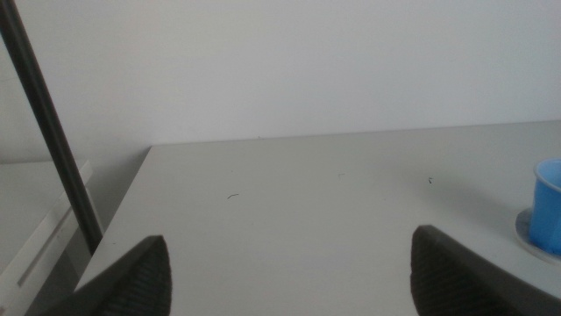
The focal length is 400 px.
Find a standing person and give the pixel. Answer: not in the image
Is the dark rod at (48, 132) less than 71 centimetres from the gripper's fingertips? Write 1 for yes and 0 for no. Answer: 1
